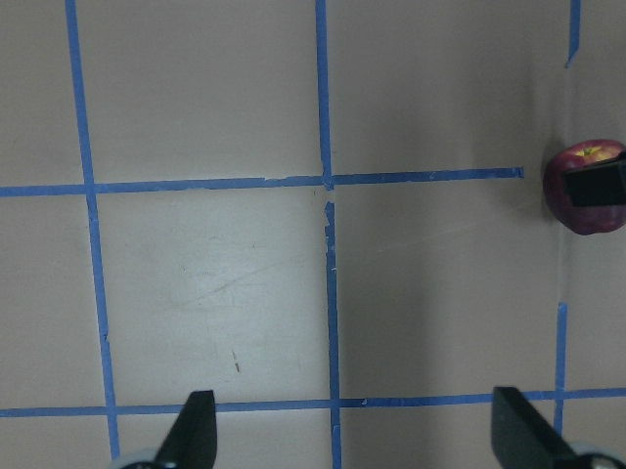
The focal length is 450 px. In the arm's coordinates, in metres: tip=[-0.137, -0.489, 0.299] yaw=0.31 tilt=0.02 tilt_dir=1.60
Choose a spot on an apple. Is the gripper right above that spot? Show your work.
Apple: pixel (585, 220)
Going straight down, the gripper lands at: (328, 265)
Error right in the picture ≈ 0.229 m
Error up in the picture ≈ 0.044 m
Picture right, in the arm's axes = (cos(yaw), sin(yaw)) = (cos(0.31), sin(0.31)) = (0.952, 0.305)
Picture up, in the arm's axes = (-sin(yaw), cos(yaw)) = (-0.305, 0.952)
Move = error right × picture right + error up × picture up = 0.229 × (0.952, 0.305) + 0.044 × (-0.305, 0.952) = (0.205, 0.112) m
Target = tip + move = (-0.137, -0.489) + (0.205, 0.112) = (0.068, -0.377) m
Length of the move = √(0.205² + 0.112²) = 0.234 m
Lined up (within 0.02 m)? 0.234 ≥ 0.02, so no
